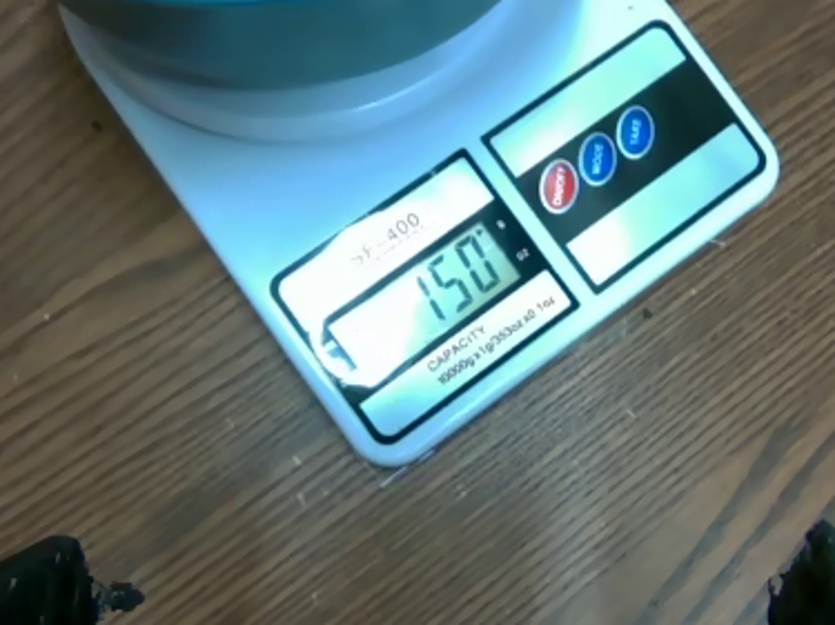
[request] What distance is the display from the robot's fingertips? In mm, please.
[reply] 118 millimeters.
